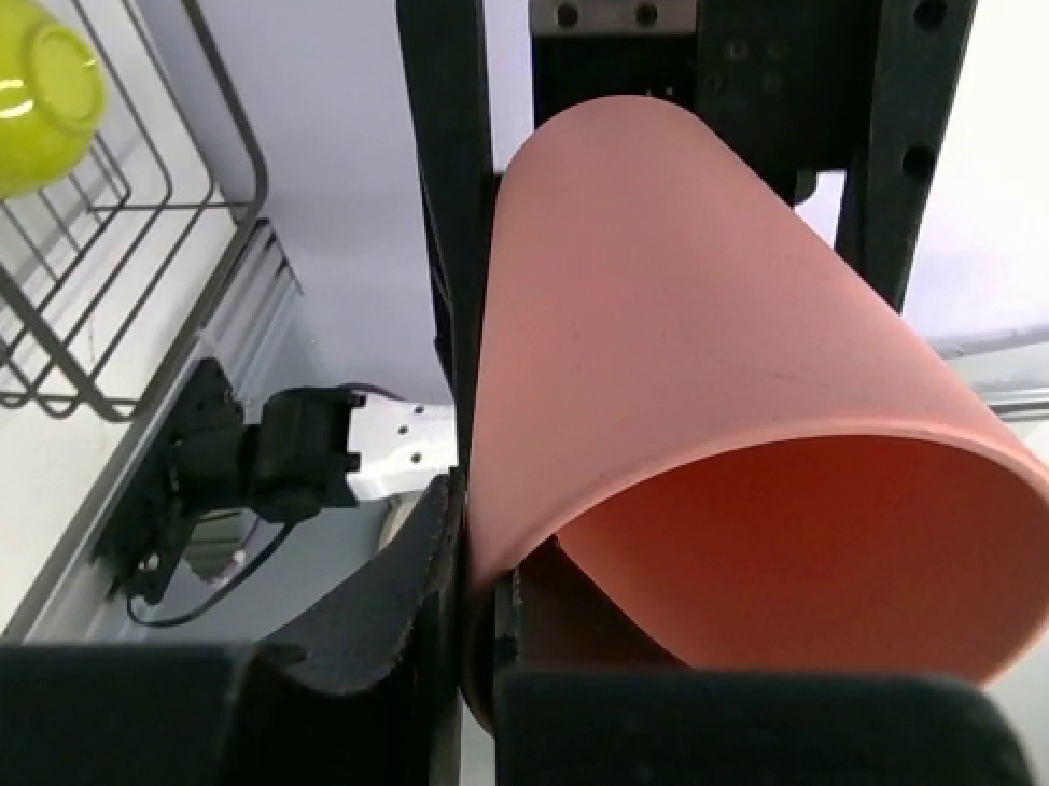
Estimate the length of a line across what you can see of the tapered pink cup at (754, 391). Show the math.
Actual size ≈ 7.3 cm
Endpoints: (482, 363), (994, 416)
Size in the image = √((994 − 482)² + (416 − 363)²) = 515 px
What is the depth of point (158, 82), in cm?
65.7
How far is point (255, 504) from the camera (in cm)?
58.3
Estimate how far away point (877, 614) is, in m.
0.139
